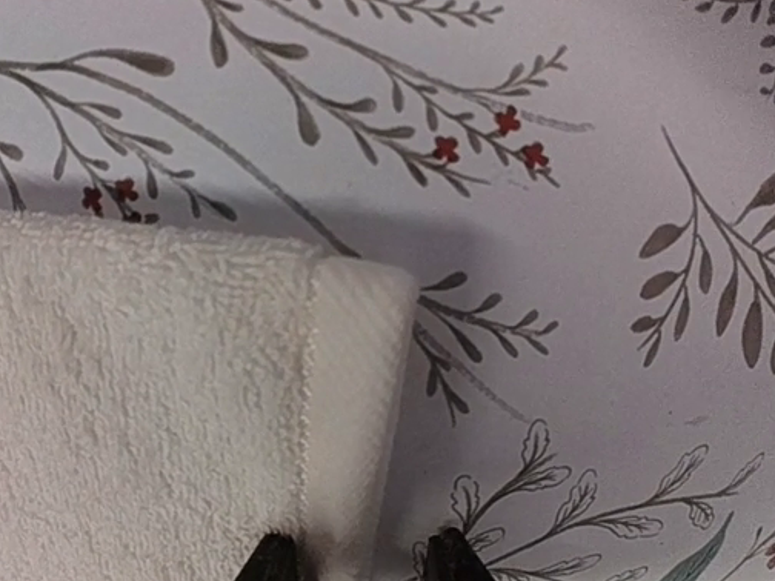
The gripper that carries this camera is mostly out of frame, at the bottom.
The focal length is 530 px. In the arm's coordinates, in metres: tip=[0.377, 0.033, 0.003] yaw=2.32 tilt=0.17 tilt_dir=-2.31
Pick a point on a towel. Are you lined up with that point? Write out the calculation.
Towel: pixel (102, 403)
Going straight down, the gripper lands at: (360, 551)
Offset right in the image ~ -0.044 m
Offset up in the image ~ 0.035 m
Image right, in the arm's axes = (cos(yaw), sin(yaw)) = (cos(2.32), sin(2.32)) = (-0.681, 0.732)
Image up, in the arm's axes = (-sin(yaw), cos(yaw)) = (-0.732, -0.681)
Move = offset right * image right + offset up * image up = -0.044 * (-0.681, 0.732) + 0.035 * (-0.732, -0.681) = (0.004, -0.056) m
Goal = tip + move = (0.377, 0.033) + (0.004, -0.056) = (0.381, -0.023) m
Distance to move = sqrt(0.004**2 + (-0.056)**2) = 0.056 m
Lined up (within 0.02 m)? 0.056 >= 0.02, so no
